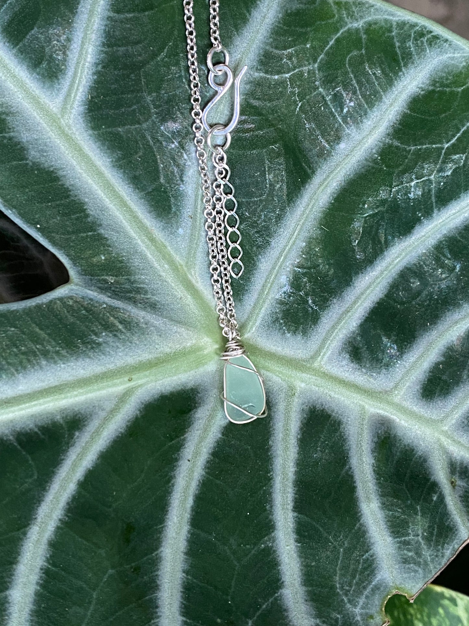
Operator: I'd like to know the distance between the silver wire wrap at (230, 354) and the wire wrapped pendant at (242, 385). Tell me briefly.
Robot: Estimated: 0.010 m.
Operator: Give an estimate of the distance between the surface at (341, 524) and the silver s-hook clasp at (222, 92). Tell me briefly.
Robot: 0.131 m
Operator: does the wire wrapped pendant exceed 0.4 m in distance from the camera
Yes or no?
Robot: No
